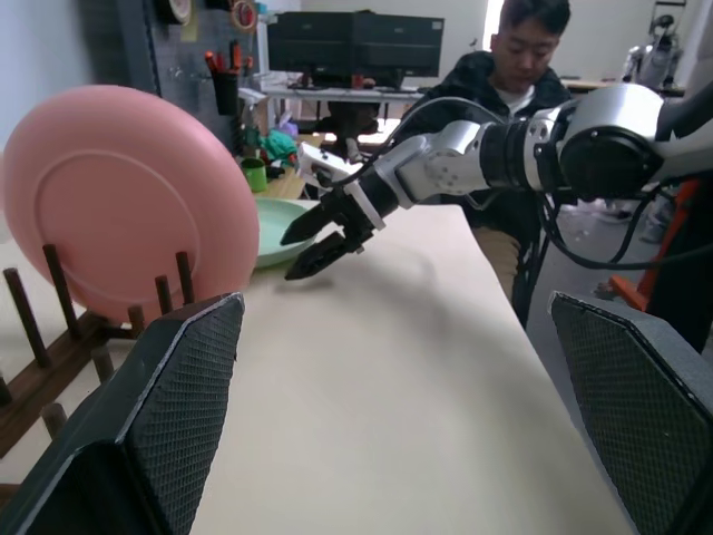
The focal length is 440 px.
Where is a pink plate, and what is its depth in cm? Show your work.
Location: (117, 178)
Edges: (89, 85), (154, 282)
Apparent size = sqrt((154 - 89)**2 + (282 - 85)**2) = 207 px
True size ~ 14.3 cm
Distance from the camera = focal length * true size / apparent size = 440 * 14.3 / 207 = 30.4 cm
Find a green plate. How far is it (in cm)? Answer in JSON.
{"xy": [275, 212], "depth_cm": 63.3}
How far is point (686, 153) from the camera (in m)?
0.288
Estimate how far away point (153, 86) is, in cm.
92.8
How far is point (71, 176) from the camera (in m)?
0.297
